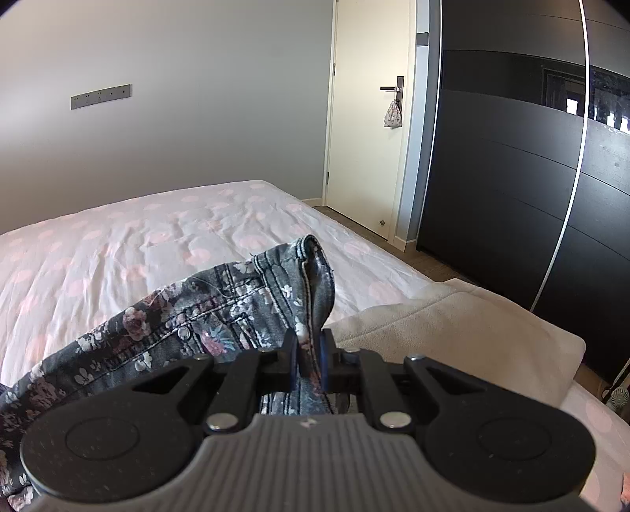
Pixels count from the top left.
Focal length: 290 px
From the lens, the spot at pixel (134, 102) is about 1.36m away.
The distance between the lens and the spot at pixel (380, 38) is 1.35m.
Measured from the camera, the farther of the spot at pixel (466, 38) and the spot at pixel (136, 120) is the spot at pixel (136, 120).
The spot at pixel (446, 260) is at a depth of 1.53m.
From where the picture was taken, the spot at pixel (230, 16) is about 1.34m away.
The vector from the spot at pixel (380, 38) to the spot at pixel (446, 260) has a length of 1.39m.
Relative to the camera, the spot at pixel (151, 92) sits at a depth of 1.38m.
